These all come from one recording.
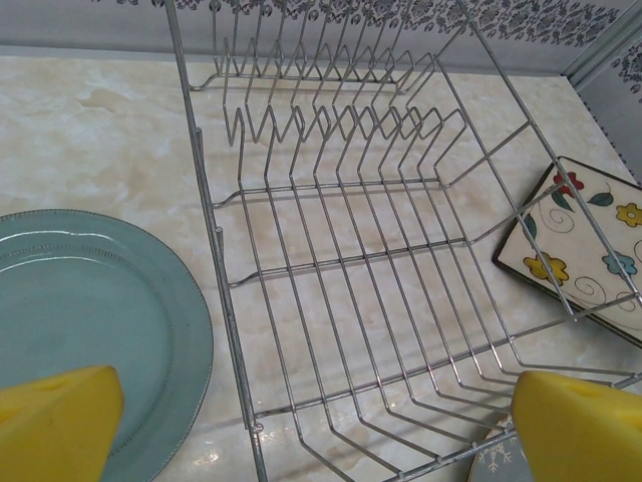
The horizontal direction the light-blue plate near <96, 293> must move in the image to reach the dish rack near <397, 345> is right.
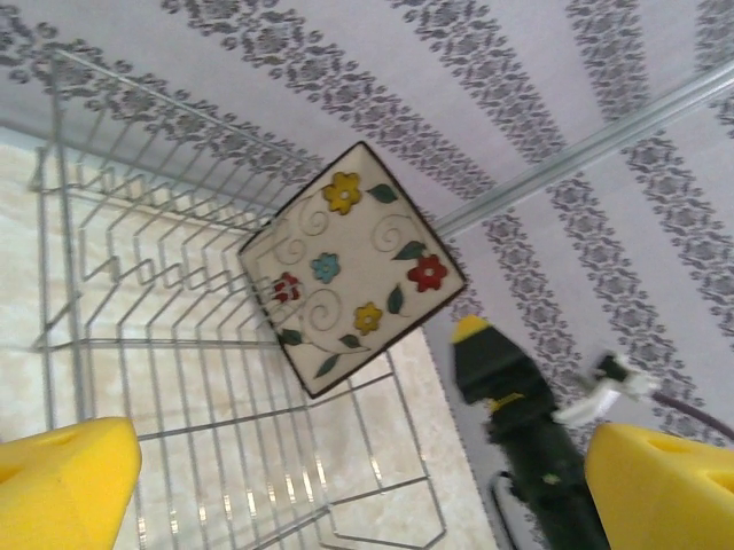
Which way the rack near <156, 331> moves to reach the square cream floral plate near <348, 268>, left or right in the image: right.
